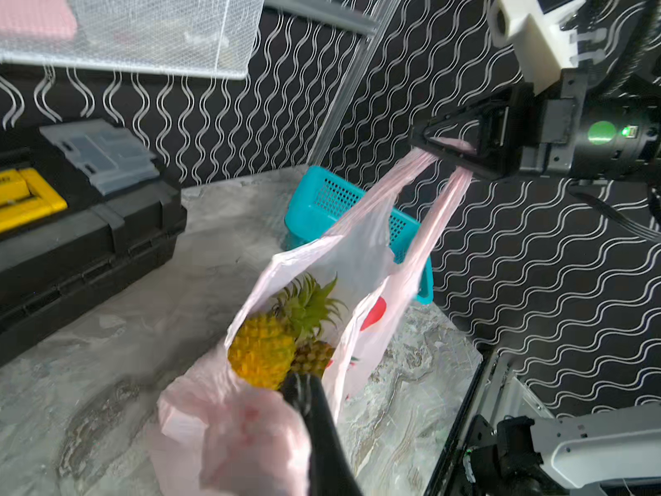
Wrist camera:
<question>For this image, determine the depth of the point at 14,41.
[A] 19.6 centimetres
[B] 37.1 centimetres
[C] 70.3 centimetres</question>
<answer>[A]</answer>
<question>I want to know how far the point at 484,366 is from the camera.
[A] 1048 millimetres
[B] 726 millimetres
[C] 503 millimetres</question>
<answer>[B]</answer>
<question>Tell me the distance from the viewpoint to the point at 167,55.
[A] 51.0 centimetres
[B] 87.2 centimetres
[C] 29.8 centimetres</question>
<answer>[C]</answer>
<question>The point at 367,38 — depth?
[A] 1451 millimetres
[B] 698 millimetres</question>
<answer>[B]</answer>
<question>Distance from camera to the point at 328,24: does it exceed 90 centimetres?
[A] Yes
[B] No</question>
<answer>[B]</answer>
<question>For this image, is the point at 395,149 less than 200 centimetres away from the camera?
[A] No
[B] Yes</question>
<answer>[B]</answer>
